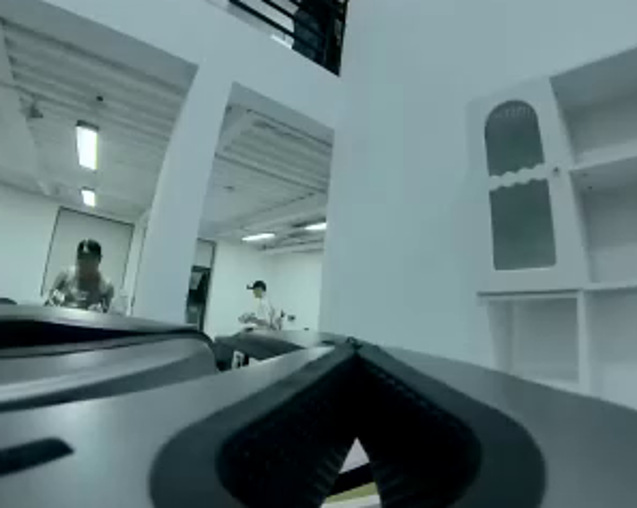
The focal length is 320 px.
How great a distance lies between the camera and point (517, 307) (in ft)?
3.248

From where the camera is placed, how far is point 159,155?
3239 millimetres

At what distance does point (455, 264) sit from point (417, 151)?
1.980 ft

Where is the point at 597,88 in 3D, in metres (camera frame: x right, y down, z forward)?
(0.874, -0.491, 0.710)

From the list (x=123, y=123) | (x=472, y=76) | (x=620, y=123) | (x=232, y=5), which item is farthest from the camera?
(x=123, y=123)

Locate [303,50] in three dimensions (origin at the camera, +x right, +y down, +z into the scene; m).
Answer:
(-0.160, -1.684, 2.372)

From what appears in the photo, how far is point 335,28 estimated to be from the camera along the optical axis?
7.789 ft

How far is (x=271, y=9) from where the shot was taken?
90.78 inches

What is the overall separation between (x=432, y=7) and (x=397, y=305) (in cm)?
169.9

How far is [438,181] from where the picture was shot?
134.7cm

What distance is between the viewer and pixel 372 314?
158.4 cm

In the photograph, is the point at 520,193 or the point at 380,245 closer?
the point at 520,193

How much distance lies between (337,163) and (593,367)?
1.702m

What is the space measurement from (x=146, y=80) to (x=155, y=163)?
160.1 cm

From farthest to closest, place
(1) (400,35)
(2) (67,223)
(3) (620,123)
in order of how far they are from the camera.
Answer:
(2) (67,223), (1) (400,35), (3) (620,123)

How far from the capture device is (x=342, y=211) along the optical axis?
1892 mm

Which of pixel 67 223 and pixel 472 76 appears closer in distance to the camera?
pixel 472 76

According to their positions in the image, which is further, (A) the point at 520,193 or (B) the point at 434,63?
(B) the point at 434,63

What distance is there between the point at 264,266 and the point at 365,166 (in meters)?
5.453

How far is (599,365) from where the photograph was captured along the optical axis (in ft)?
2.517

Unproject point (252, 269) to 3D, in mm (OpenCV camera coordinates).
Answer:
(-1424, 335, 7005)

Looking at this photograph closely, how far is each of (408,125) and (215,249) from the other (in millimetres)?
6018

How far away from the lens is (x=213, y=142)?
1.592 metres
